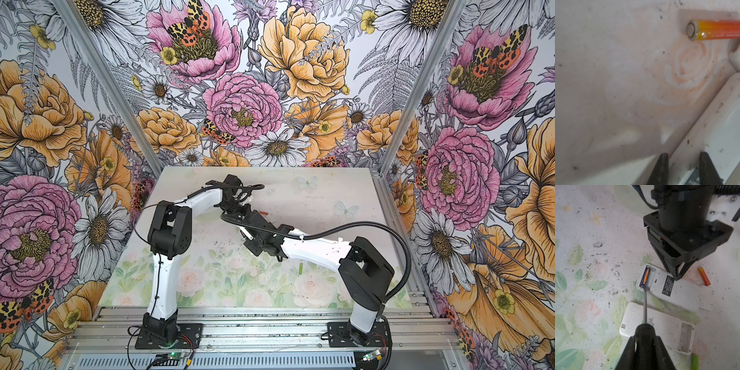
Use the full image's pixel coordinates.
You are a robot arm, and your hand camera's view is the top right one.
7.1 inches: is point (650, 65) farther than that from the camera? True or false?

False

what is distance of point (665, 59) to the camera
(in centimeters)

8.2 centimeters

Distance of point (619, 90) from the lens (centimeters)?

8.3 centimeters

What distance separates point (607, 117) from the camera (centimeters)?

8.7 centimeters

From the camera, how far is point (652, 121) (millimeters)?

97 millimeters

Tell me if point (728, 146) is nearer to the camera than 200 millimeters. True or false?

True

